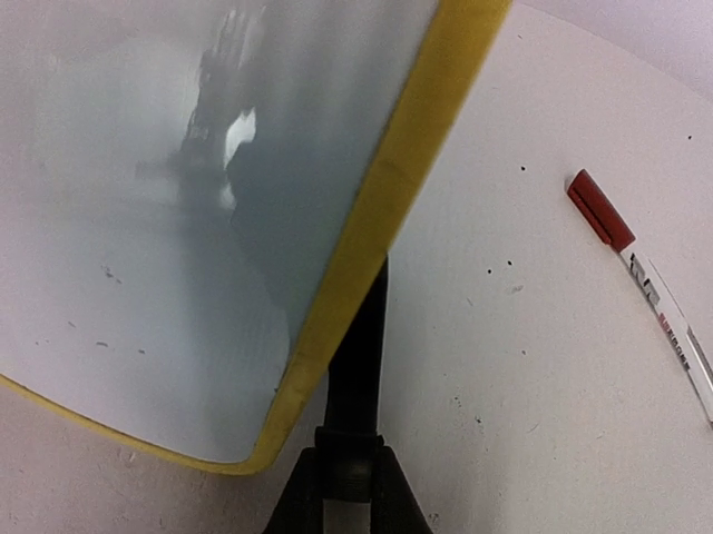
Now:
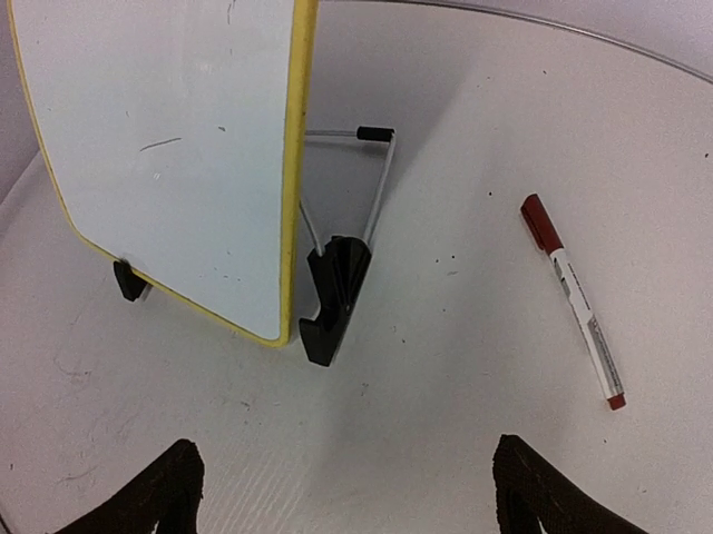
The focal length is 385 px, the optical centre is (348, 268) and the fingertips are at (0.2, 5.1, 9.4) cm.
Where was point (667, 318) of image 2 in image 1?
out of view
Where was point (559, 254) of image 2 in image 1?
[635, 248]
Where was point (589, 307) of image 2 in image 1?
[683, 314]
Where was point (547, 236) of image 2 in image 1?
[615, 227]
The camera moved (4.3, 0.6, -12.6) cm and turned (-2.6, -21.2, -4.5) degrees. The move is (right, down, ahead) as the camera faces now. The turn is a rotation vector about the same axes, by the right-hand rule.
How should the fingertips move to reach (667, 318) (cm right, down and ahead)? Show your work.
Match in image 1: out of view, so can't triangulate
Depth ≈ 18.2 cm
Right of the camera ≈ 20.0 cm
Down from the camera ≈ 3.1 cm
Offset = (right, down, depth) - fingertips = (20.0, 3.1, 18.2) - (0.2, 5.1, 9.4) = (19.8, -2.0, 8.8) cm
Between the fingers? no
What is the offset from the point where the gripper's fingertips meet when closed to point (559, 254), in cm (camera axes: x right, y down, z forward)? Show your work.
Match in image 1: (635, 248)
Lens distortion: too large to triangulate
Depth ≈ 20.8 cm
Right of the camera ≈ 12.7 cm
Down from the camera ≈ -0.9 cm
Offset = (right, down, depth) - fingertips = (12.7, -0.9, 20.8) - (0.2, 5.1, 9.4) = (12.5, -6.0, 11.4) cm
Between the fingers? no
